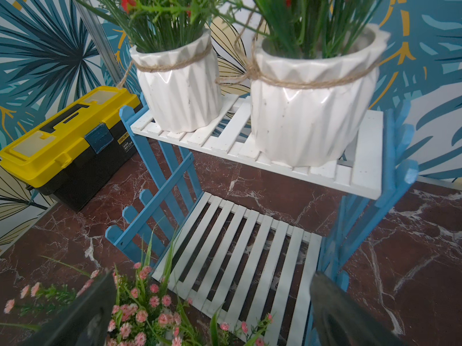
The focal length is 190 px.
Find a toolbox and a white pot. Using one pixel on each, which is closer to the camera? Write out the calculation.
Toolbox: at (66, 157), depth: about 47.5 cm
White pot: at (305, 124), depth: about 13.7 cm
Depths: 13.7 < 47.5
Closer: white pot
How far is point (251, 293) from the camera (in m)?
0.342
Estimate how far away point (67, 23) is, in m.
0.573
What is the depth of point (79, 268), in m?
0.439
